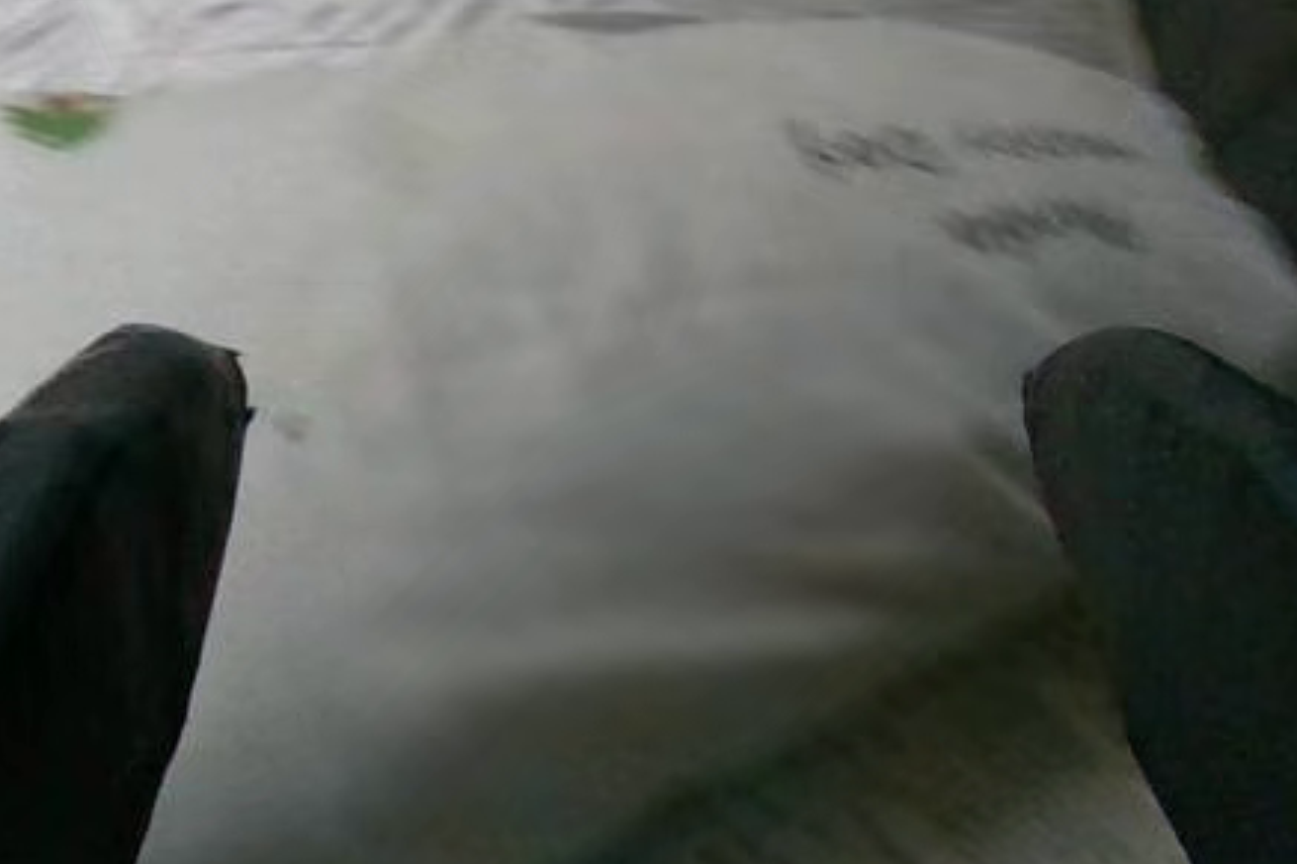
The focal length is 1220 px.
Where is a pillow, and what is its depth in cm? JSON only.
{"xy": [639, 339], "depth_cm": 33.9}
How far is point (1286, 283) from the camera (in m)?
0.479
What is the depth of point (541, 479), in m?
0.307
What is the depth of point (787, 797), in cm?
40.2
